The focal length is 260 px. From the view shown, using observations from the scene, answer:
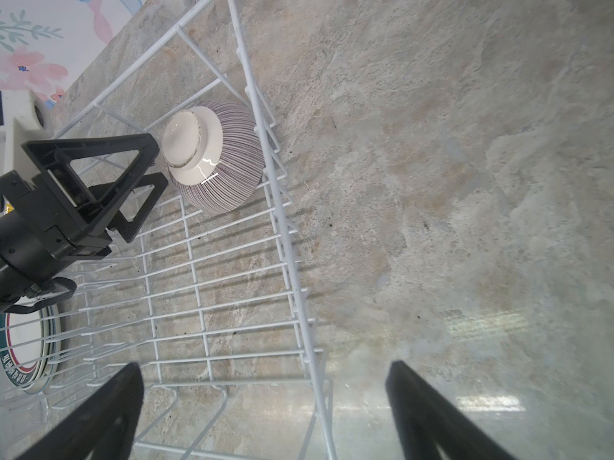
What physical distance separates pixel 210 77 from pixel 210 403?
37.6 cm

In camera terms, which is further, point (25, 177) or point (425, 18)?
point (425, 18)

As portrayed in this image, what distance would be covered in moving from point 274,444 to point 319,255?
192mm

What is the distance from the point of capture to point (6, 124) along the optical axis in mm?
166

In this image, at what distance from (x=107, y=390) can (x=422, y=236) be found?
0.745 ft

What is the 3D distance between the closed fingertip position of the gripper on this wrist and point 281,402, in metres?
0.210

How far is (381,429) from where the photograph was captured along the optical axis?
0.237 meters

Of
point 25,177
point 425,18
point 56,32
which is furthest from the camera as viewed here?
point 56,32

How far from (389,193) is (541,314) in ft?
0.419

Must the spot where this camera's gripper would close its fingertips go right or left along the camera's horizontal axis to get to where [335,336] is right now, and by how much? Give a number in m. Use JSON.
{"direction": "right", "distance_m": 0.042}

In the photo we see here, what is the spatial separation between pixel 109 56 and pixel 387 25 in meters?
0.430

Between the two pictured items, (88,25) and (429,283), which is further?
(88,25)

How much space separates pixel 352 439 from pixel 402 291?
0.135m

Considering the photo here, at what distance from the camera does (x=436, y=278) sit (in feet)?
0.749

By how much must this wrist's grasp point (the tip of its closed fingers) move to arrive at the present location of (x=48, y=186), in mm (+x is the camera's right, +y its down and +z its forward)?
(-149, -77, 48)

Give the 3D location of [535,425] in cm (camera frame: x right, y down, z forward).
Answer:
(15.5, 12.7, 20.8)

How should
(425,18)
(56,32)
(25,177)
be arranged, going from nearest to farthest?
1. (25,177)
2. (425,18)
3. (56,32)

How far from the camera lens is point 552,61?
0.693 ft

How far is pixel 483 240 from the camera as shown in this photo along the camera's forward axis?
0.721 feet

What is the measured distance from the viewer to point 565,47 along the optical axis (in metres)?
0.209

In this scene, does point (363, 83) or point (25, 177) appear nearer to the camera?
point (25, 177)

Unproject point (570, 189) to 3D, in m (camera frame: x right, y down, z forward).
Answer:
(0.174, -0.026, 0.206)

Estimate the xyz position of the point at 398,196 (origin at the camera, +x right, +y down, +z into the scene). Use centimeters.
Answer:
(7.6, -2.7, 23.9)

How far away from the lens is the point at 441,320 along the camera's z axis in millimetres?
227

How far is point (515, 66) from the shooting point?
0.713ft

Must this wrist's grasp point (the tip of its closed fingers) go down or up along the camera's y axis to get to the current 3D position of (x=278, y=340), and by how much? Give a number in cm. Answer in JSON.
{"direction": "down", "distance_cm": 5.9}

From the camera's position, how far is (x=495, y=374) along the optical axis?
0.706ft
